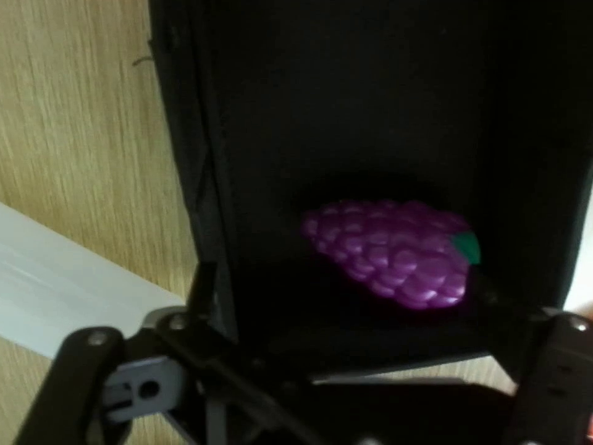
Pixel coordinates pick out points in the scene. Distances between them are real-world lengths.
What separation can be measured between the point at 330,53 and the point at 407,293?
107 mm

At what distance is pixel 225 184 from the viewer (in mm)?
213

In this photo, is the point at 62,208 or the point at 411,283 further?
the point at 62,208

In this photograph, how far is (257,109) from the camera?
0.203m

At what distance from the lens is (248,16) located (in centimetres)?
18.6

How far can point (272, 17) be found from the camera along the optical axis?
187mm

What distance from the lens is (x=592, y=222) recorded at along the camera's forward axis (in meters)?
0.254

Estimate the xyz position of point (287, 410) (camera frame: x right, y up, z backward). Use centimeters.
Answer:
(-0.2, -3.3, -7.9)

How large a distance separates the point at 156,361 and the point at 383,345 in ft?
0.381

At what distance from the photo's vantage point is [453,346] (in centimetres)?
19.6

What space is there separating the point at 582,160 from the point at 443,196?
6.7 cm

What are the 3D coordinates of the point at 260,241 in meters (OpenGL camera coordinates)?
(-0.019, -0.010, -0.230)

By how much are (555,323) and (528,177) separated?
0.097 meters

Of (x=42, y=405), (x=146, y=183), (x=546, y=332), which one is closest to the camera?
(x=42, y=405)

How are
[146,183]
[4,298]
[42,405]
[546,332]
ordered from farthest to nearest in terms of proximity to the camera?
[146,183]
[4,298]
[546,332]
[42,405]

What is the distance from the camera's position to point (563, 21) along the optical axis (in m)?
0.174

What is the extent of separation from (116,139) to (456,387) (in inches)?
6.79

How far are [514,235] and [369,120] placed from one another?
8.4cm

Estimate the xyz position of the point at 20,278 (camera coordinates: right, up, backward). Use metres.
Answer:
(-0.119, -0.024, -0.187)

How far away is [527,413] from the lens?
7.9 cm

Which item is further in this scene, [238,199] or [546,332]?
[238,199]

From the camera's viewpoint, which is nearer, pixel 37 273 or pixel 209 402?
pixel 209 402

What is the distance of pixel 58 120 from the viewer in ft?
0.642
